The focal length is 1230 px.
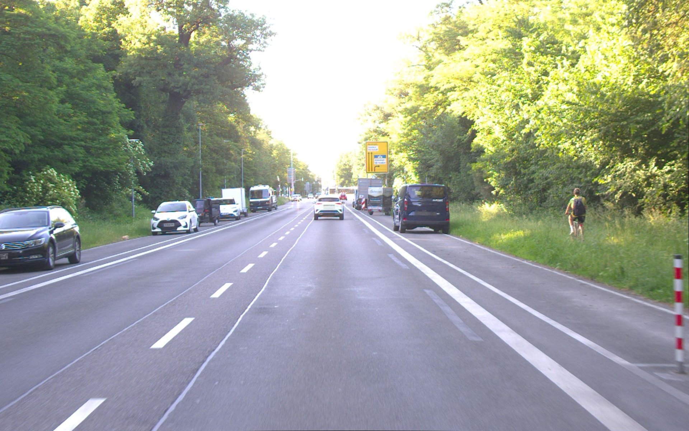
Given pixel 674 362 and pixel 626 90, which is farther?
pixel 626 90

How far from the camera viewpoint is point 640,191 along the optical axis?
137 feet

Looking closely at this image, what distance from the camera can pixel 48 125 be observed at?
191 ft

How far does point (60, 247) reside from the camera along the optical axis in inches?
1106

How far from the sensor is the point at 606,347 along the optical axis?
12.4m

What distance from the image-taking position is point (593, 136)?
46732 millimetres

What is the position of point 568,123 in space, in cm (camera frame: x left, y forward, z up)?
(-753, 4083, 290)

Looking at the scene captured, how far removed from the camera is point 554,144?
4894cm

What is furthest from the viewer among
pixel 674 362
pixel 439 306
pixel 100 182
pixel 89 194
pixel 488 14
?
pixel 488 14

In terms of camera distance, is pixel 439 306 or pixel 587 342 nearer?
pixel 587 342

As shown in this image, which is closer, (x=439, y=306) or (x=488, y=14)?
(x=439, y=306)

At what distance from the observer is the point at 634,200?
43.1 metres

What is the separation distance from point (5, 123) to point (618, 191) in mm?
24848

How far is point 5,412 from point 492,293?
11.3 meters

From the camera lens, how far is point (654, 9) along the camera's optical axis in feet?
106

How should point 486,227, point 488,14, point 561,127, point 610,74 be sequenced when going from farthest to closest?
point 488,14
point 486,227
point 561,127
point 610,74

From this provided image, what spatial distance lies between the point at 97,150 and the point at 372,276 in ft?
143

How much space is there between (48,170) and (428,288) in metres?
43.1

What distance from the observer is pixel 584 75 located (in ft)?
136

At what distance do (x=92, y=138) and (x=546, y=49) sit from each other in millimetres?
25758

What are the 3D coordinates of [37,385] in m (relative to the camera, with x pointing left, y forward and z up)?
(2.46, 9.93, -1.40)

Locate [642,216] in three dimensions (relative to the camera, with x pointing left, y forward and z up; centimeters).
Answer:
(-1003, 4107, -16)

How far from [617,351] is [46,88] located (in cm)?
4224
